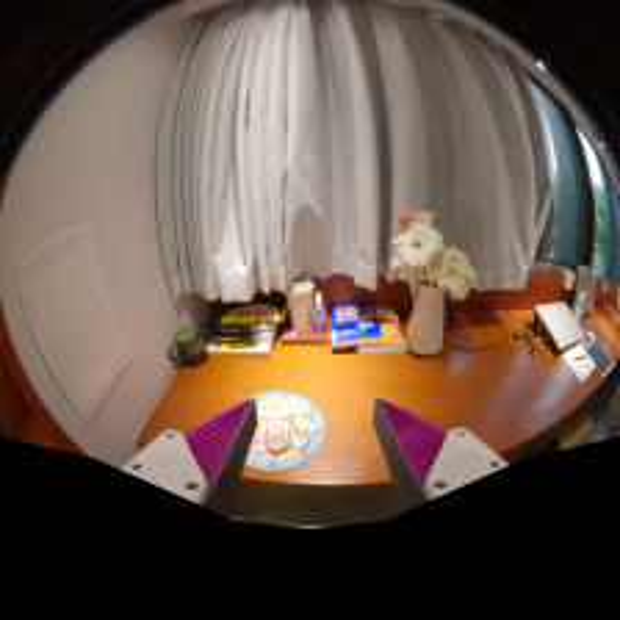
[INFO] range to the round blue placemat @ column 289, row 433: 455 millimeters
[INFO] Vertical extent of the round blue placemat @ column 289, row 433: 42 millimeters
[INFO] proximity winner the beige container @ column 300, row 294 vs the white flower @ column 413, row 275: The white flower
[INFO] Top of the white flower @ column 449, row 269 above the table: 305 millimeters
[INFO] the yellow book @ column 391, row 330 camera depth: 709 millimeters
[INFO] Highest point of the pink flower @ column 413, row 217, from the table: 389 millimeters
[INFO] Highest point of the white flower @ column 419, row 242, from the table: 359 millimeters
